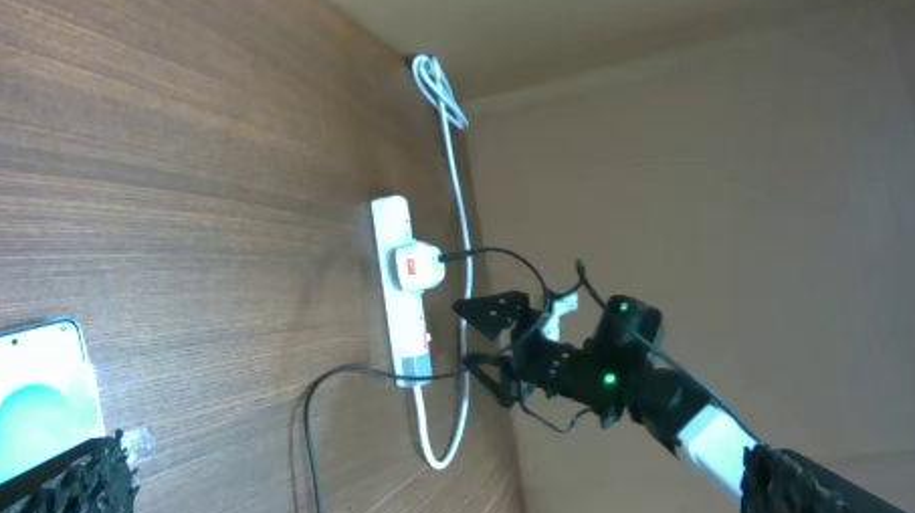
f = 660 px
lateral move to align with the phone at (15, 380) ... 196 mm left
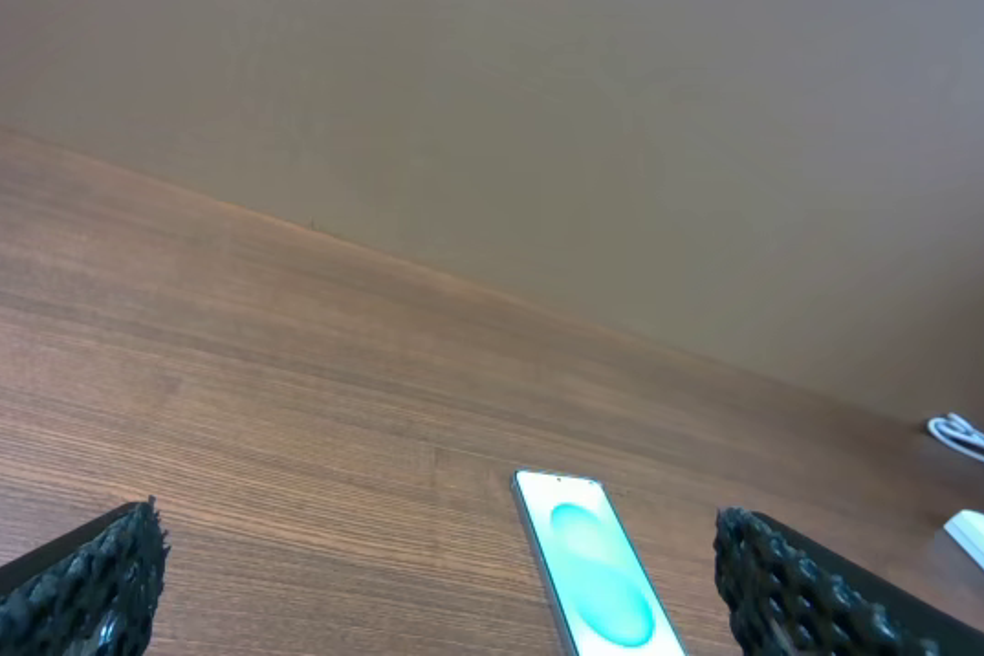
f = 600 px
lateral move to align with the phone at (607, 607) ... 87 mm right
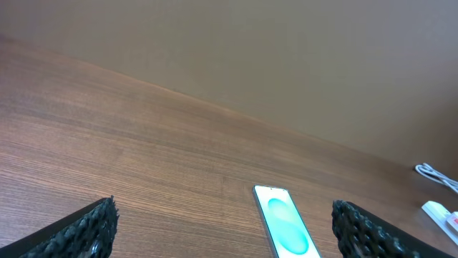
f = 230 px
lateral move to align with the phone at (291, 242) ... 88 mm right
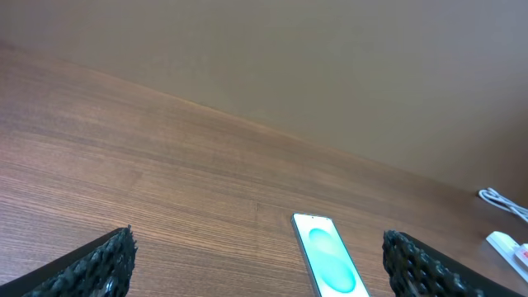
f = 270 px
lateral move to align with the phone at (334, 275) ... 87 mm right
